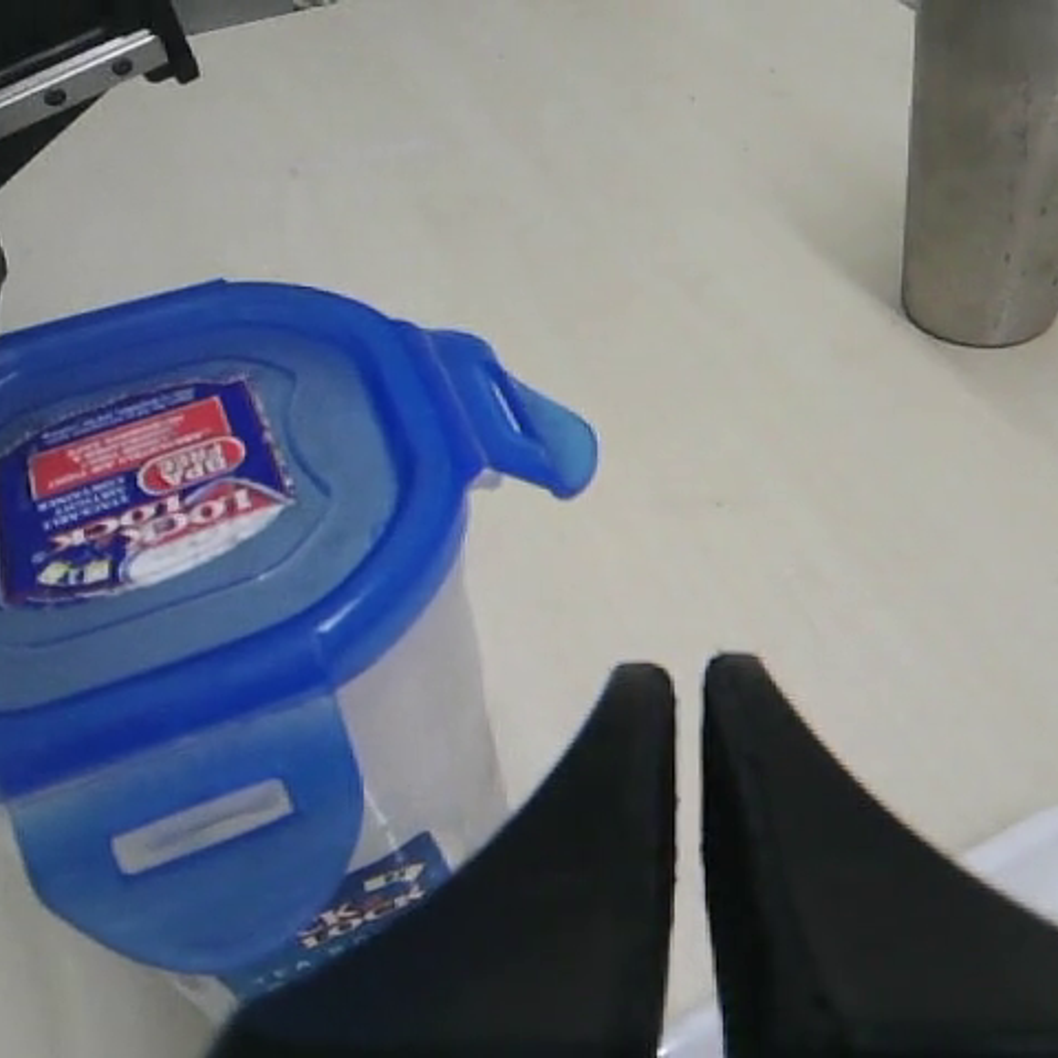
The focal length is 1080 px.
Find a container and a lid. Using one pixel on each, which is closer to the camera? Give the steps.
Container: pixel (212, 699), depth: about 12.0 cm
Lid: pixel (201, 483), depth: about 14.2 cm
Depths: 12.0 < 14.2
Closer: container
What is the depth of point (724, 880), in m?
0.10
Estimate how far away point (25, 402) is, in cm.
15.6
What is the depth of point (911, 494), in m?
0.38
